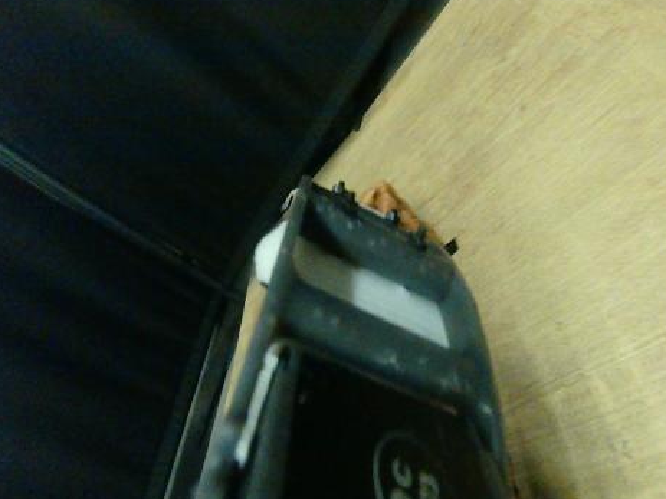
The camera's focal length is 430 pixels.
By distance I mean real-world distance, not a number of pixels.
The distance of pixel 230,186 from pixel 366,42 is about 0.23 metres.
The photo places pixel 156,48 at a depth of 0.44 metres.
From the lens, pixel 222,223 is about 0.58 metres away.
